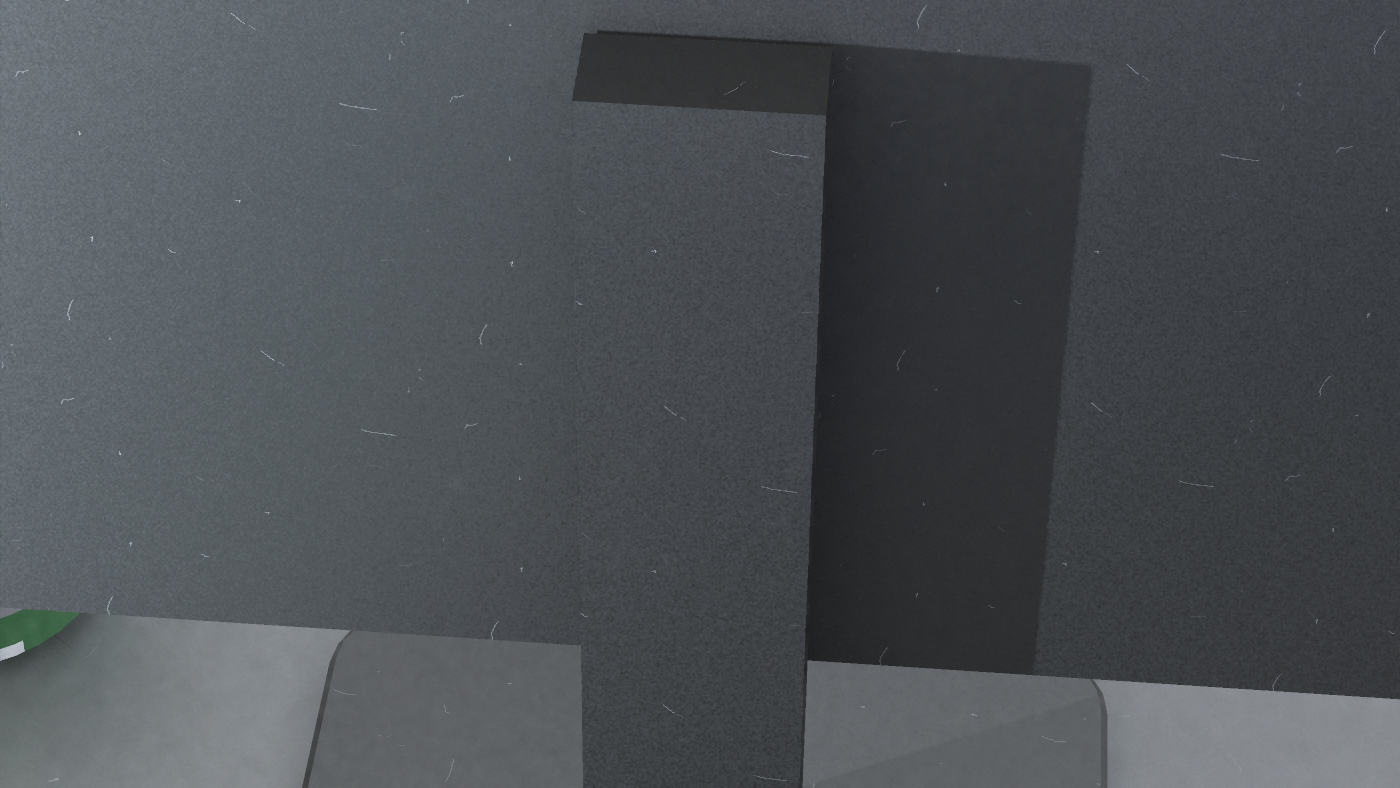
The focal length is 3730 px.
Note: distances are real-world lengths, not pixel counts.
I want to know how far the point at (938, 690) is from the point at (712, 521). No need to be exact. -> around 18 centimetres
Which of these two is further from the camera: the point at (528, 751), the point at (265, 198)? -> the point at (528, 751)
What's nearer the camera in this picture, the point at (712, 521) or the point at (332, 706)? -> the point at (712, 521)
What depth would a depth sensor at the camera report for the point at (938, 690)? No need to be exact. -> around 105 centimetres
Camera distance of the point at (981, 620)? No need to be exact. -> around 93 centimetres
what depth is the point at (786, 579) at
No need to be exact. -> around 89 centimetres
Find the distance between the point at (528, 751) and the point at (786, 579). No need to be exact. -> around 16 centimetres
